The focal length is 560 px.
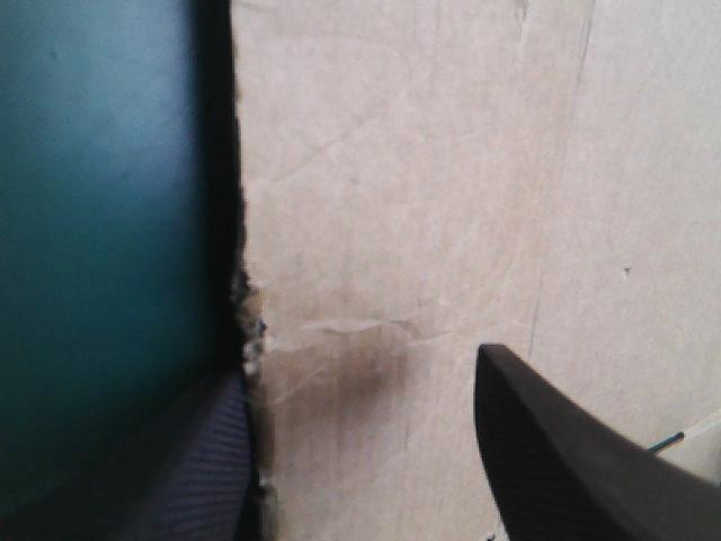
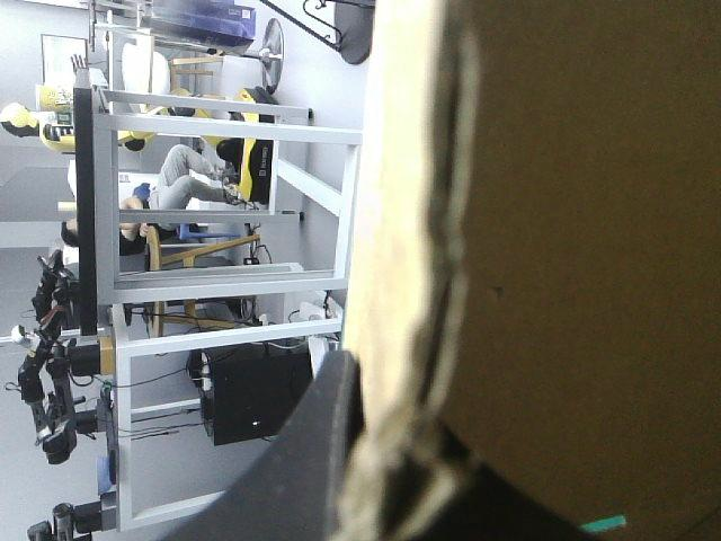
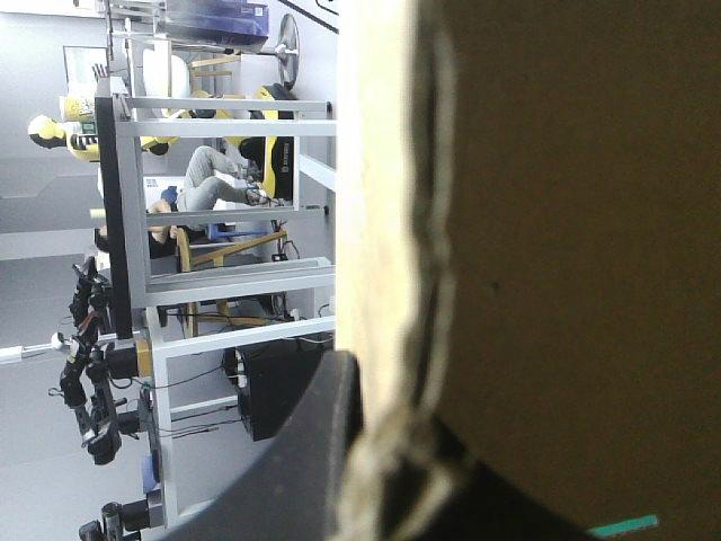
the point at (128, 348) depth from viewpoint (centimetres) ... 216.5
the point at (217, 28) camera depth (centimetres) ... 257.6
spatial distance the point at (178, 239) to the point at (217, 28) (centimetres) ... 241.0
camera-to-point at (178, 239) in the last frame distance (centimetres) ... 462.4
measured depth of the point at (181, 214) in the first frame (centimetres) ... 9.7
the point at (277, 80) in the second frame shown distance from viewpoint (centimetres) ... 437.5
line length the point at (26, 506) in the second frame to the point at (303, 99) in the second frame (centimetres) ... 278.7
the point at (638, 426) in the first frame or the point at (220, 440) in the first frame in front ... point at (220, 440) in the first frame
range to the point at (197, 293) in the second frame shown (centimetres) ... 230.8
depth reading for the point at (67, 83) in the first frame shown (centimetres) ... 8.2
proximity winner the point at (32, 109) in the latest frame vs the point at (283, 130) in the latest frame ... point at (283, 130) in the latest frame
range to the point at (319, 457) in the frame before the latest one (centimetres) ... 7.7
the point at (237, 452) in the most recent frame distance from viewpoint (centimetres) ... 285.0
